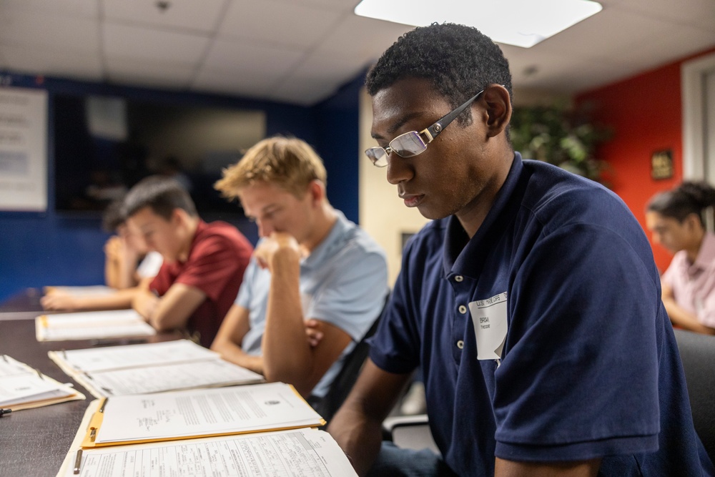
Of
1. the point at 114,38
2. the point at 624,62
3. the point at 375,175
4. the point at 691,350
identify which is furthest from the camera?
the point at 375,175

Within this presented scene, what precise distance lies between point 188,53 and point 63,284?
2.46 m

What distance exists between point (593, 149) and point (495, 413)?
12.0 ft

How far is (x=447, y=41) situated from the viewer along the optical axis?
0.73 meters

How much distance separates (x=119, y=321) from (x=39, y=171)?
2593 millimetres

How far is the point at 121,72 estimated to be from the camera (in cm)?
290

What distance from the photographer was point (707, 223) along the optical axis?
2.42m

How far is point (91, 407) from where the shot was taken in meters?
0.85

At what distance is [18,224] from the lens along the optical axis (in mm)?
3818

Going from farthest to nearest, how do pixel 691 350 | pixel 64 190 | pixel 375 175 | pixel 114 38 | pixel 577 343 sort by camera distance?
1. pixel 64 190
2. pixel 375 175
3. pixel 114 38
4. pixel 691 350
5. pixel 577 343

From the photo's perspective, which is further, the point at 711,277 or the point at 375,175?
the point at 375,175

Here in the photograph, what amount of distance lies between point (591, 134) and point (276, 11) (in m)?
2.60

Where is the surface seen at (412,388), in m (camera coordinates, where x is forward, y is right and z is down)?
(2.85, 0.32, 0.87)

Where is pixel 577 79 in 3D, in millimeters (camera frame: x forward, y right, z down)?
(1416, 636, -461)

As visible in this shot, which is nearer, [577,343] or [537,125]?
[577,343]

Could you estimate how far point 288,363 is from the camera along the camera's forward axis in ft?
3.92

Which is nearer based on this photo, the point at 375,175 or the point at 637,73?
the point at 637,73

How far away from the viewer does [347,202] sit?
4.01 meters

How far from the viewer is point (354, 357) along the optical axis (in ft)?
4.37

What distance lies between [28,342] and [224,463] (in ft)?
3.73

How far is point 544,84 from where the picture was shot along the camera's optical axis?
1592mm

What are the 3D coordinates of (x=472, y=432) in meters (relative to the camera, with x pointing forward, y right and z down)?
(0.83, 0.19, 0.33)

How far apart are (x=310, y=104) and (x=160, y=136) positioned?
54.9 inches
